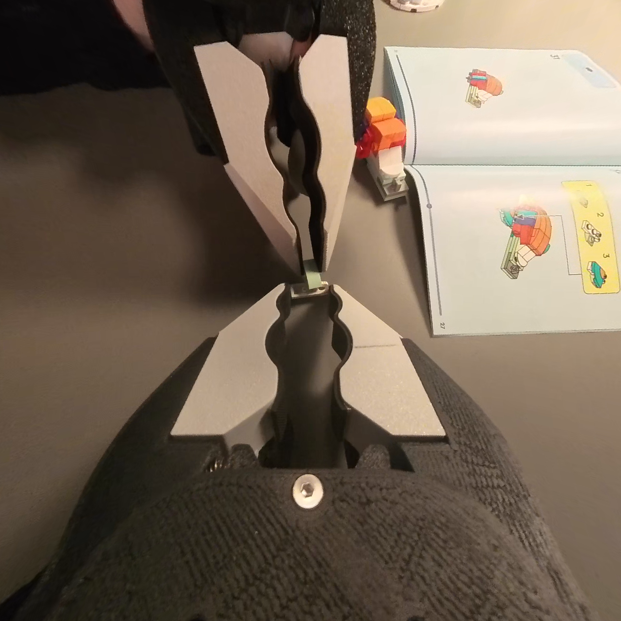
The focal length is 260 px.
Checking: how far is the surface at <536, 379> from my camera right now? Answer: 14.5 centimeters
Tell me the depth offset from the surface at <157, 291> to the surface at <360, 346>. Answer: -6.1 centimeters
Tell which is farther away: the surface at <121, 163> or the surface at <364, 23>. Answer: the surface at <121, 163>
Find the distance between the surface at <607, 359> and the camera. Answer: 14.9 centimeters
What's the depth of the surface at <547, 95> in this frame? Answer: 19.5 centimeters
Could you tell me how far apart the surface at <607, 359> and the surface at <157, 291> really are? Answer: 26.3 centimeters
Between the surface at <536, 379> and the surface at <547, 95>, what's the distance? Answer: 21.1 centimeters
